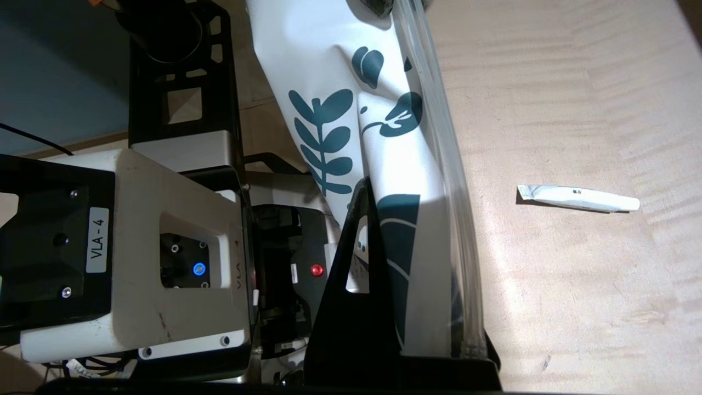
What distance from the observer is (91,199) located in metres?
0.219

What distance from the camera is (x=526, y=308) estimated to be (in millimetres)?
231

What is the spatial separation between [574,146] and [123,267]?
318 mm

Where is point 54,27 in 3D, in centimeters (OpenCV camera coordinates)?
(-63.7, -35.9, 76.4)

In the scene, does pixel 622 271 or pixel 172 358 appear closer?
pixel 622 271

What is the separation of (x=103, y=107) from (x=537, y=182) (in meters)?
1.139

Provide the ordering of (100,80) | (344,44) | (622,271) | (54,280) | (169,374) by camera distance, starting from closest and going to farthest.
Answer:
(344,44), (54,280), (622,271), (169,374), (100,80)

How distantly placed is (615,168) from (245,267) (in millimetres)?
402

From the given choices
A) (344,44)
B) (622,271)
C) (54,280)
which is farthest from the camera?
(622,271)

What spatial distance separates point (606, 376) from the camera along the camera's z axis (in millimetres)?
216

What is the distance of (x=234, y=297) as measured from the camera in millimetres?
409

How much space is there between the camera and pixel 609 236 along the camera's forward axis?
0.235 metres

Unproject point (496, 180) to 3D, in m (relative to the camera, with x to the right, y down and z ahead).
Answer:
(0.103, -0.010, 0.253)

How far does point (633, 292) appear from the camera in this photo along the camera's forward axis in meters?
0.225

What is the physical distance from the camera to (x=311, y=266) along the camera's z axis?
75.5cm

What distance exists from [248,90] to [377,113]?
1.150m

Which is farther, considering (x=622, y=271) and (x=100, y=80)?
(x=100, y=80)

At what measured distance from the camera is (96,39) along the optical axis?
847 millimetres

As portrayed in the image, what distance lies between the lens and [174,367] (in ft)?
1.382

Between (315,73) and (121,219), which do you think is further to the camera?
(121,219)

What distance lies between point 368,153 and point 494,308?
0.188 m

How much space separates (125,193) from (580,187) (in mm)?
306

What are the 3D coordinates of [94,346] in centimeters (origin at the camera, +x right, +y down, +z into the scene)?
(-15.5, 9.2, 21.2)
